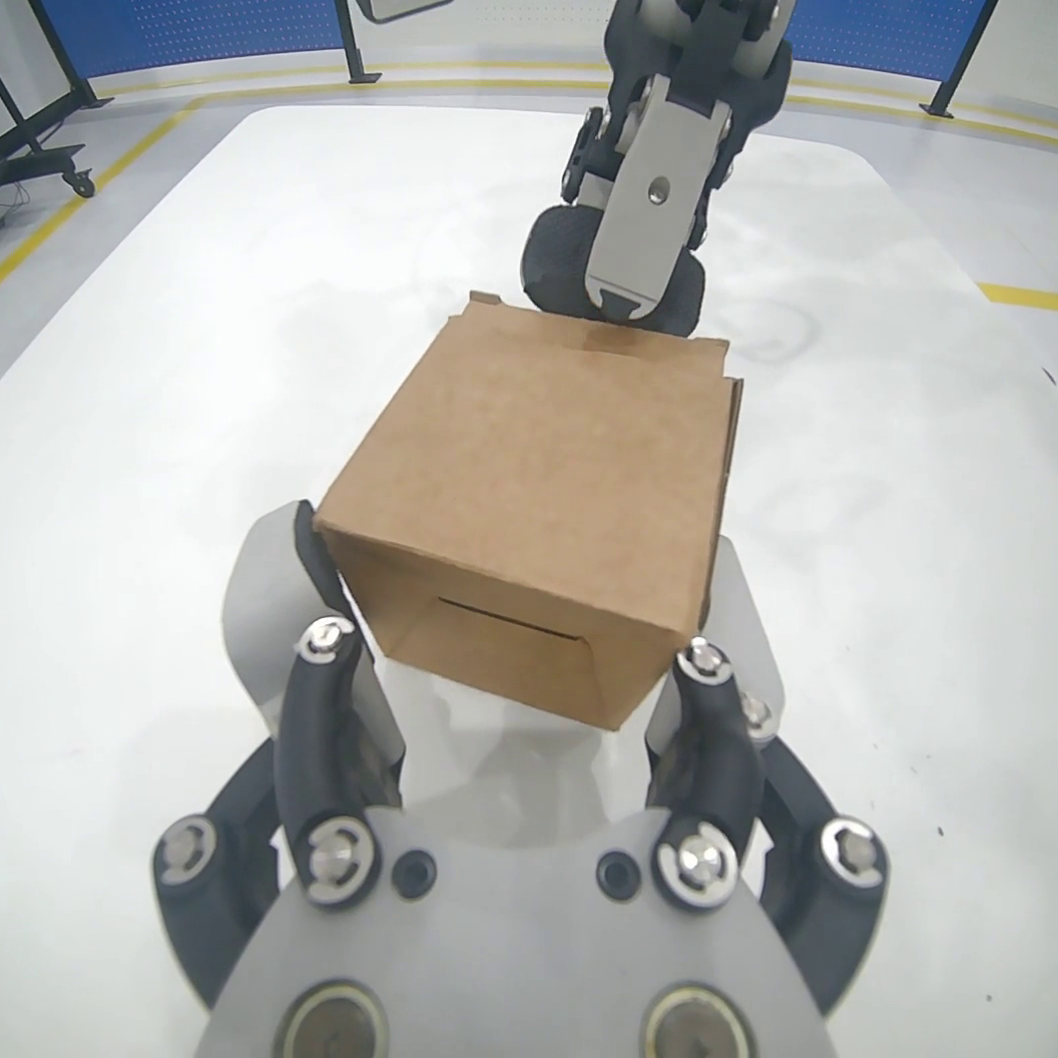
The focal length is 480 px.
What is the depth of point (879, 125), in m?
2.034
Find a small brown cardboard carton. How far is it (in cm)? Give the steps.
Pixel: (523, 523)
Endpoints: (342, 471), (714, 545)
Size in the image = √((714 − 342)² + (545 − 471)²) = 379 px
Real size ≈ 7.7 cm
Depth = focal length × real size ÷ size in the image = 480 × 7.7 ÷ 379 = 9.8 cm
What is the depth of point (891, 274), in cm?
31.3
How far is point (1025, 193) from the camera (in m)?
1.729
